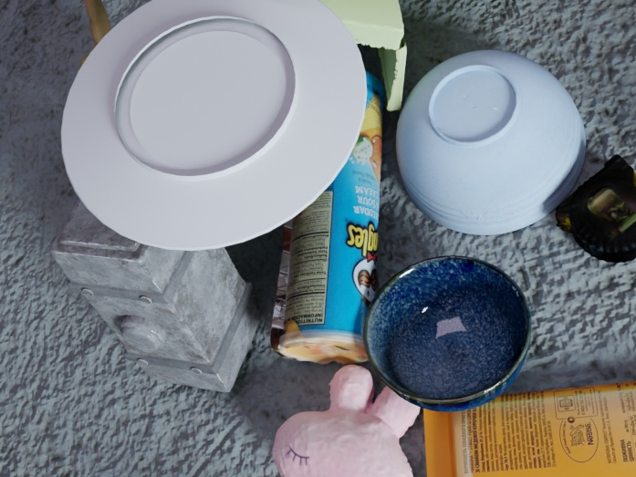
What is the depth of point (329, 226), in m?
0.613
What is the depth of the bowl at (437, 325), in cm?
58.4
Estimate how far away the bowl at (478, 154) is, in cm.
63.8
